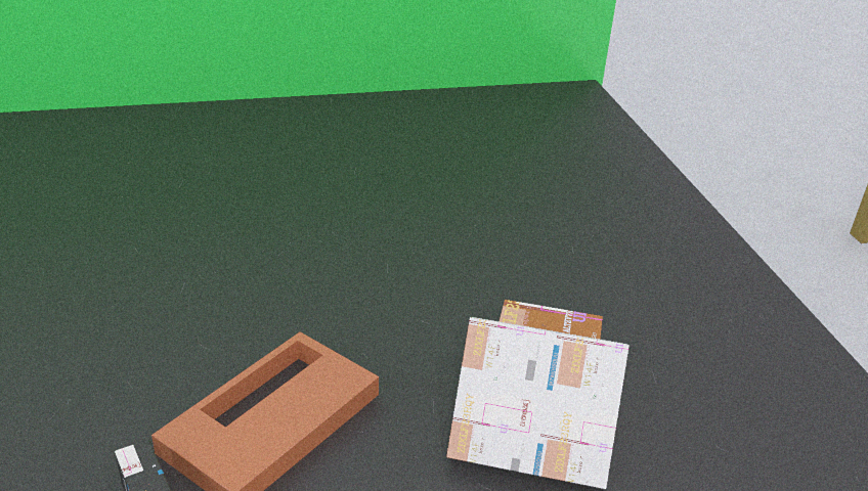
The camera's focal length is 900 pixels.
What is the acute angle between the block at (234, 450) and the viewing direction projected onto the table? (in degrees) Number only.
35
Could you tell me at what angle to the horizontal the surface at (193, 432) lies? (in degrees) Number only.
0
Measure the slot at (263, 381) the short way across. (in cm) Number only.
3.1
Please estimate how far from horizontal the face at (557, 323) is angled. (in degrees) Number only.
0
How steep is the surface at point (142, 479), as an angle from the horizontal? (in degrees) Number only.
0
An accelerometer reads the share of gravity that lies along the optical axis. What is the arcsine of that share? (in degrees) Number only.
34
